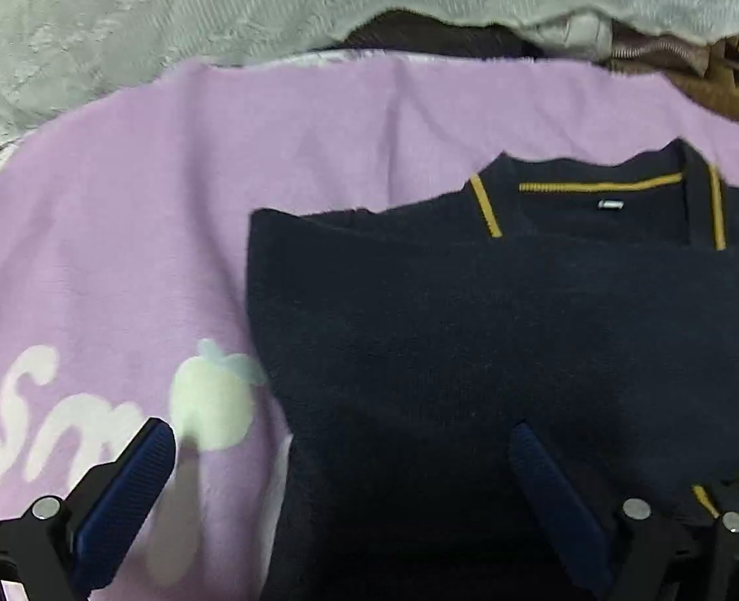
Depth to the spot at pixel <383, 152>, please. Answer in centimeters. I'd estimate 21.8 cm.
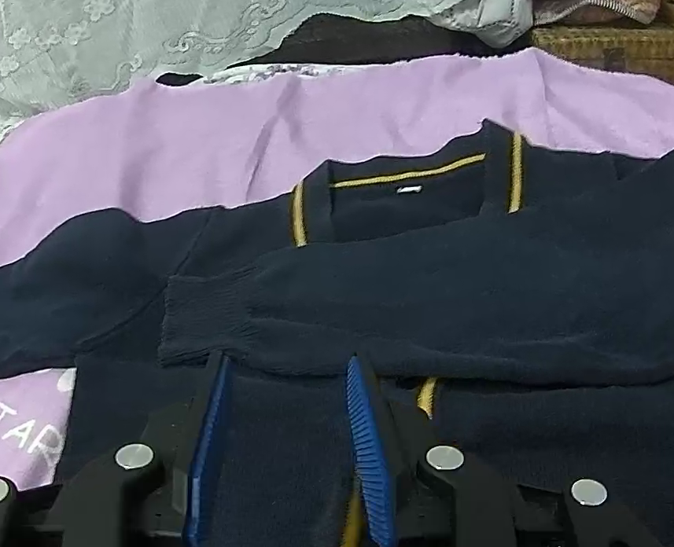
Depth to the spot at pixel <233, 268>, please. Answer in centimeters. I'd estimate 29.2 cm.
